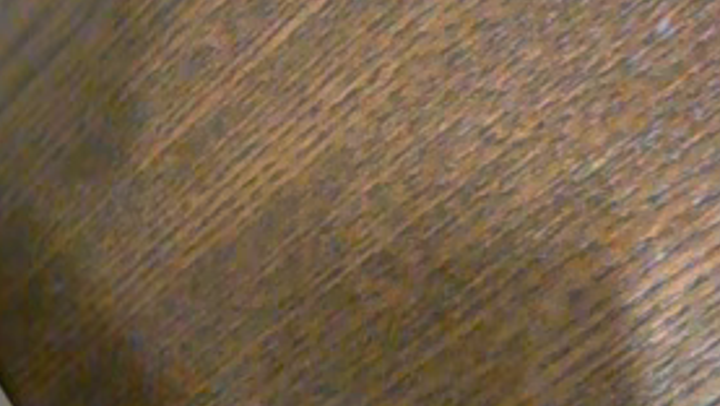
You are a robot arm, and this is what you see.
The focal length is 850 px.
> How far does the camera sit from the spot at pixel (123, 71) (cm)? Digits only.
12.3
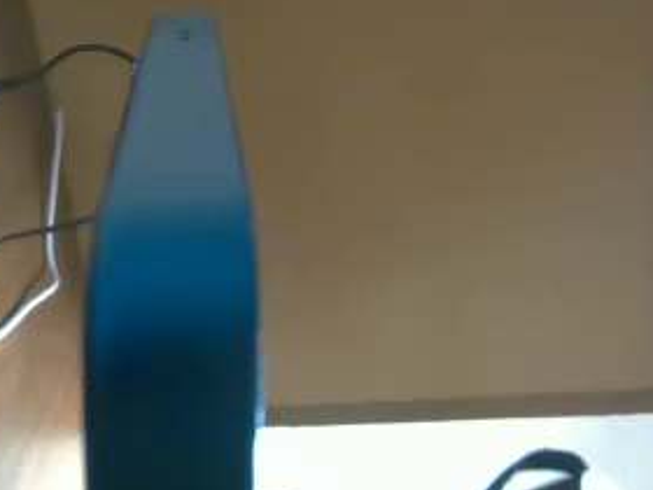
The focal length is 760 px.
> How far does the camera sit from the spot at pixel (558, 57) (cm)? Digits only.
89.9
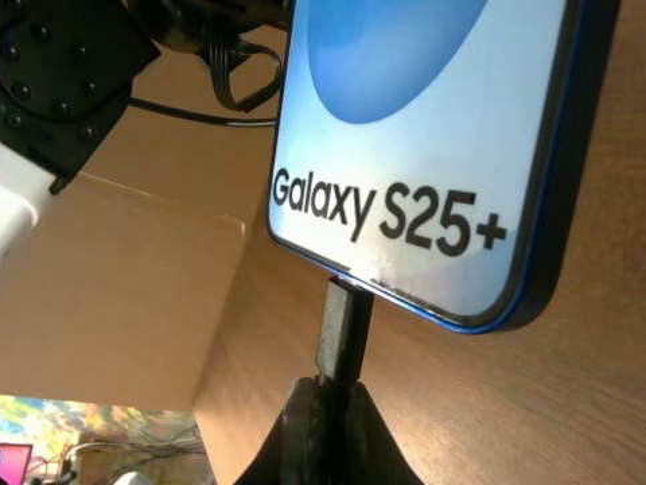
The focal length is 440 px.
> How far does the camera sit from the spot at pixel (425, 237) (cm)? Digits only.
6.4
